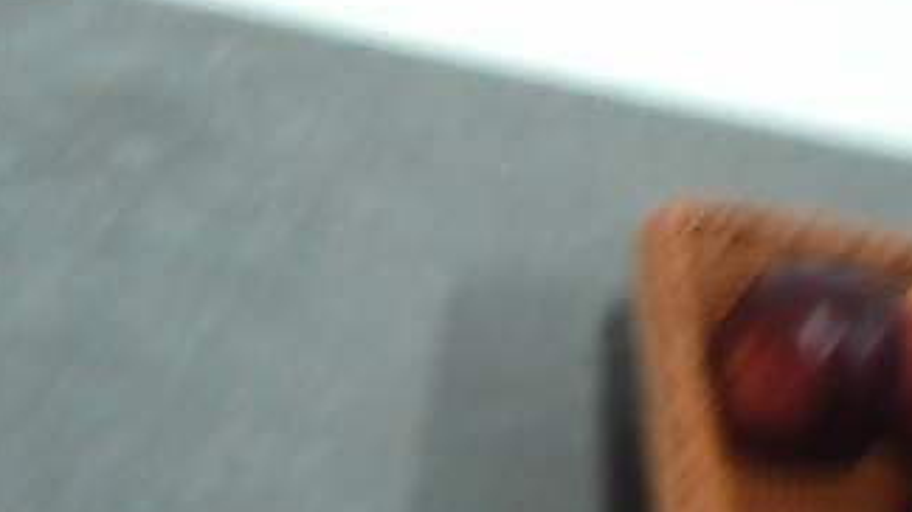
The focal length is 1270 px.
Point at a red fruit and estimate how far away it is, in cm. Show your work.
Position in the image: (809, 341)
Edge pixels: (803, 263), (803, 457)
Apparent size = 457 - 263 = 194 px
True size ≈ 6.3 cm
Distance from the camera = focal length * true size / apparent size = 1270 * 6.3 / 194 = 41.2 cm
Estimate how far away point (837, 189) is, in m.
0.690
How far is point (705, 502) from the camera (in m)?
0.309
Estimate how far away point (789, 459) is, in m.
0.406
